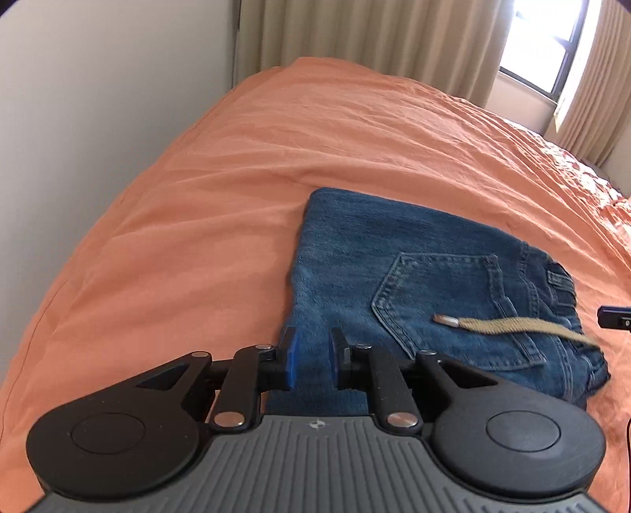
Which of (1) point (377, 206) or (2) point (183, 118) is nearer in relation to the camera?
(1) point (377, 206)

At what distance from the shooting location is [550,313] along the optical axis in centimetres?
23.7

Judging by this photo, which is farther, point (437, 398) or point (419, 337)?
point (419, 337)

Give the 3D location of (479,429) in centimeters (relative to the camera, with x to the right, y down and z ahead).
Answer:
(3.7, 3.7, 5.1)

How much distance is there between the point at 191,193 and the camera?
30.4cm

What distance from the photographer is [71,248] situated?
0.634m

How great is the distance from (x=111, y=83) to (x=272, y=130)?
65.7 centimetres

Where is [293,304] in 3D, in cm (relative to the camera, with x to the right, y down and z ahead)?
(-1.6, 3.0, 21.8)

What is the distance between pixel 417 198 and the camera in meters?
0.357

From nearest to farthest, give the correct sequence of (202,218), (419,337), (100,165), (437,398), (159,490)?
(159,490), (437,398), (419,337), (202,218), (100,165)

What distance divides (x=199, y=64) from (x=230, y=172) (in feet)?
3.729

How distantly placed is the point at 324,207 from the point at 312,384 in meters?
0.176

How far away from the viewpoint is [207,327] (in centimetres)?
21.3

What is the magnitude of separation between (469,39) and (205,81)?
136.8cm

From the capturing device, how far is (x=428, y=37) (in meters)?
1.087

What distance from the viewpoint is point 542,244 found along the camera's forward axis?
1.153ft

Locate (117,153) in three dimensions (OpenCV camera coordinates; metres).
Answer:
(-0.639, -0.355, 0.743)

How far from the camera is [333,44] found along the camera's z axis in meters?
1.241

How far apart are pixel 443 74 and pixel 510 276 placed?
1.505m

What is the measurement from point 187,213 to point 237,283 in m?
0.106

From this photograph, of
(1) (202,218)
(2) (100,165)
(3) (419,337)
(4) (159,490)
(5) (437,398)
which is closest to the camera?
(4) (159,490)

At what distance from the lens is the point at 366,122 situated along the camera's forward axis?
49.3cm

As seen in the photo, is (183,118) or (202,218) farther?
(183,118)
